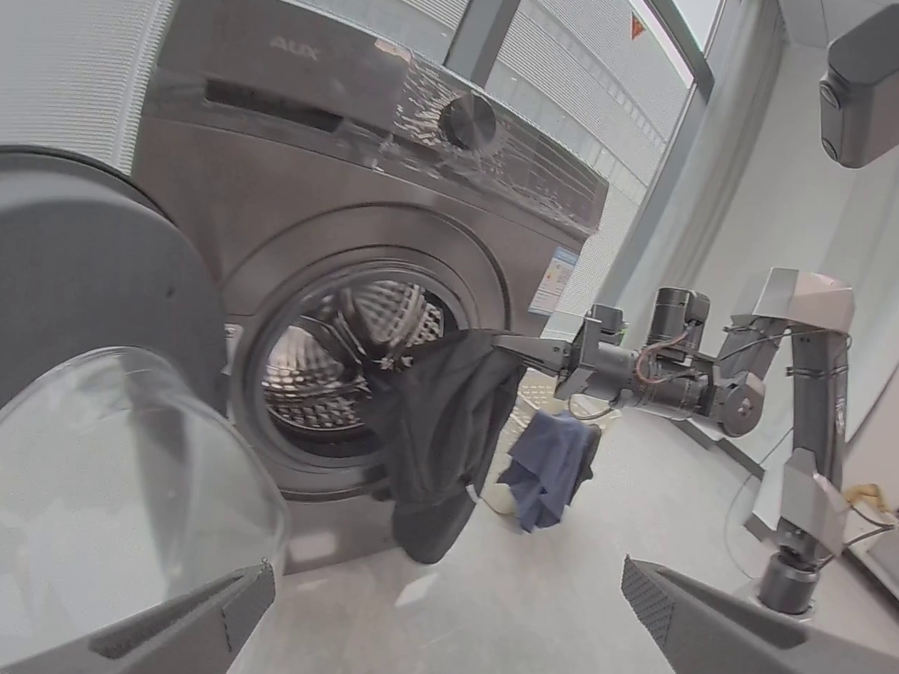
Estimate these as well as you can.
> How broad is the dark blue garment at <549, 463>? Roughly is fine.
285 millimeters.
